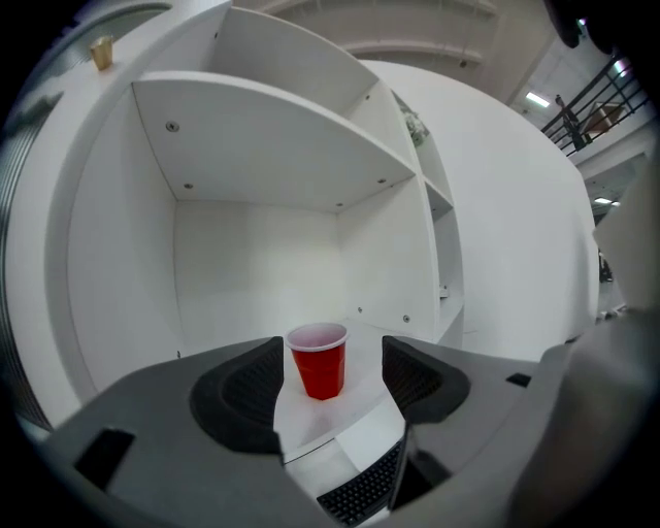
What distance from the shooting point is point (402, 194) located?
271 mm

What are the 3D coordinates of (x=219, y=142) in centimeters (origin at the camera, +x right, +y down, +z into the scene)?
(-12.8, -13.7, 13.0)

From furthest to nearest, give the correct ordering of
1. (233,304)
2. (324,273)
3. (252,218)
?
(324,273)
(252,218)
(233,304)

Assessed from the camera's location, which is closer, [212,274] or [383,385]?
[383,385]

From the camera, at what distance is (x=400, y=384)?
62 mm

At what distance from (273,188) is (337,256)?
0.24 m

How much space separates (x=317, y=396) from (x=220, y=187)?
340mm

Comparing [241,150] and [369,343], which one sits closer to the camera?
[241,150]

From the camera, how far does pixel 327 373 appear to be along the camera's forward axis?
0.14 m

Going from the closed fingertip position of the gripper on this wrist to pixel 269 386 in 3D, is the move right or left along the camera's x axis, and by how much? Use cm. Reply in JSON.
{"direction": "left", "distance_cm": 3.8}

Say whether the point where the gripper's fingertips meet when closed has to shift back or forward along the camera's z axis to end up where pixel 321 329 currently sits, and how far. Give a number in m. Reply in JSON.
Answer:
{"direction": "forward", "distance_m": 0.080}

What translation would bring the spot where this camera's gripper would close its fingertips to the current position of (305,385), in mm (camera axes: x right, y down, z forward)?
(-37, 87, 39)

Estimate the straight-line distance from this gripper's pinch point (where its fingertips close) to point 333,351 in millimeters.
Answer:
45

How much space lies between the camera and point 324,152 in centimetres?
18.1

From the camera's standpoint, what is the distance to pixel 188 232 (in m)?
0.23

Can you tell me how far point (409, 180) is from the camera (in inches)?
10.02

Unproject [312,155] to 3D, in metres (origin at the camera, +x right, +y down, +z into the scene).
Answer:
(-0.024, -0.145, 0.186)

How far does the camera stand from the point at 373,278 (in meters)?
0.35

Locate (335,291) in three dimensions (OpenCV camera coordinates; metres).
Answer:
(0.013, 0.080, 0.416)

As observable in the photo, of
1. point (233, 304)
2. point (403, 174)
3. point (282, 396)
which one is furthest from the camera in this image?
point (233, 304)

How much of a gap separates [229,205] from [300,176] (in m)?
0.16

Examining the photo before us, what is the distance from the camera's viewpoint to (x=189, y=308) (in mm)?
222

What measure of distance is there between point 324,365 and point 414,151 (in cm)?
39.1

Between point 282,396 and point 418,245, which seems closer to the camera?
point 282,396

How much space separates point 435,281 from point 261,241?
0.35 meters

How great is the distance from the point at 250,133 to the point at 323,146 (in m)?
0.09

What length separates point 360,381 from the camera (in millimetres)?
171
